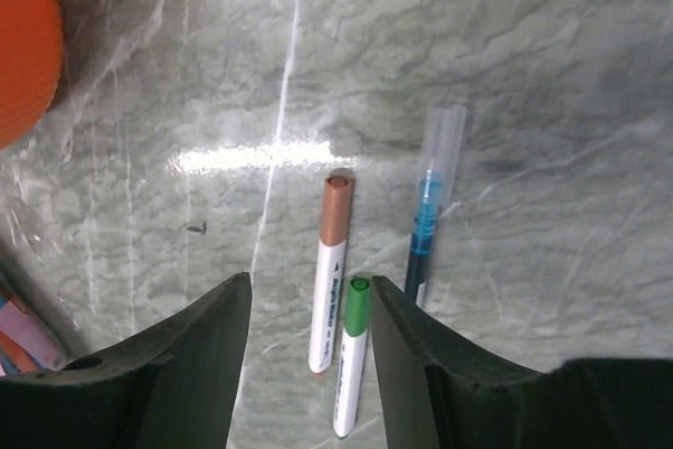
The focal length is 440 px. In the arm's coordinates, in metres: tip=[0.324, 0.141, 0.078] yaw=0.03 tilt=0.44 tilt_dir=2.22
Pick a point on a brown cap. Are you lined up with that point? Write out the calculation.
Brown cap: at (339, 187)
Where the gripper would land: (345, 211)
Offset right in the picture ≈ -0.003 m
Offset up in the picture ≈ 0.011 m
Picture right, in the arm's axes = (cos(yaw), sin(yaw)) = (cos(0.03), sin(0.03)) = (1.000, 0.030)
Picture up, in the arm's axes = (-sin(yaw), cos(yaw)) = (-0.030, 1.000)
Move = offset right × picture right + offset up × picture up = -0.003 × (1.000, 0.030) + 0.011 × (-0.030, 1.000) = (-0.003, 0.011) m
Goal = tip + move = (0.324, 0.141) + (-0.003, 0.011) = (0.321, 0.152) m
Distance to move = √((-0.003)² + 0.011²) = 0.011 m
Lined up (within 0.02 m)? 0.011 < 0.02, so yes
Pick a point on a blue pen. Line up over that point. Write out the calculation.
Blue pen: at (443, 138)
Where the gripper would land: (345, 211)
Offset right in the picture ≈ 0.038 m
Offset up in the picture ≈ 0.036 m
Picture right, in the arm's axes = (cos(yaw), sin(yaw)) = (cos(0.03), sin(0.03)) = (1.000, 0.030)
Picture up, in the arm's axes = (-sin(yaw), cos(yaw)) = (-0.030, 1.000)
Move = offset right × picture right + offset up × picture up = 0.038 × (1.000, 0.030) + 0.036 × (-0.030, 1.000) = (0.037, 0.037) m
Goal = tip + move = (0.324, 0.141) + (0.037, 0.037) = (0.361, 0.178) m
Distance to move = √(0.037² + 0.037²) = 0.052 m
Lined up before moving (within 0.02 m)? 0.052 ≥ 0.02, so no
